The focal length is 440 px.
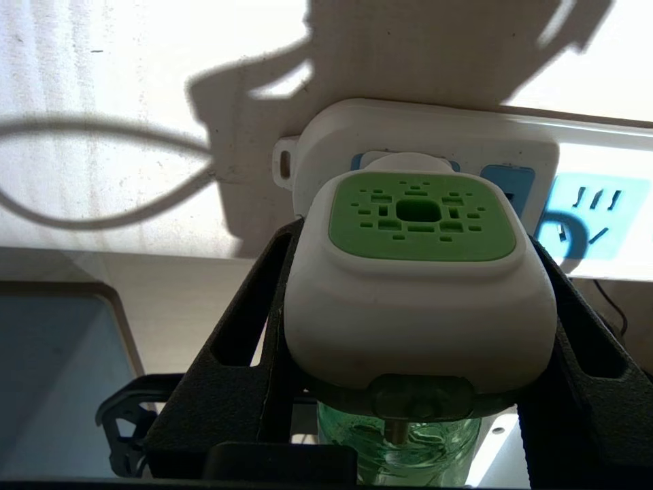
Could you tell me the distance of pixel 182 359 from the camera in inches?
58.96

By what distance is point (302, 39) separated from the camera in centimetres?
14.4

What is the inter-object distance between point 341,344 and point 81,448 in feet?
4.374

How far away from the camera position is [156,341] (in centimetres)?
144.9

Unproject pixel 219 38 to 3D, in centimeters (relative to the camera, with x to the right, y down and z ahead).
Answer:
(-3.4, -6.6, 14.6)

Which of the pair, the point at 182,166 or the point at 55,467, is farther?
the point at 55,467

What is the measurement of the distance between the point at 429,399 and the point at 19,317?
56.16 inches

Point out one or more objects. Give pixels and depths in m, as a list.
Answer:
- power strip [616, 203]: 0.141 m

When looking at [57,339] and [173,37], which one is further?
[57,339]

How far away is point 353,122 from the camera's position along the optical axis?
134 mm

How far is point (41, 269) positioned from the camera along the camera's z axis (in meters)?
1.274

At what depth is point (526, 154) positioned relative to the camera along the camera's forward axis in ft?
0.437

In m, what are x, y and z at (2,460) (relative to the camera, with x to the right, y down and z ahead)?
(-0.661, 0.442, 0.952)

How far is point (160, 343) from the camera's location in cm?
145.3

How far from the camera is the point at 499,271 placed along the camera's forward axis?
75mm

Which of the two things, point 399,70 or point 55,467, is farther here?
point 55,467

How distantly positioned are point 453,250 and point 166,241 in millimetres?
151

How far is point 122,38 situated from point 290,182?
7.0cm
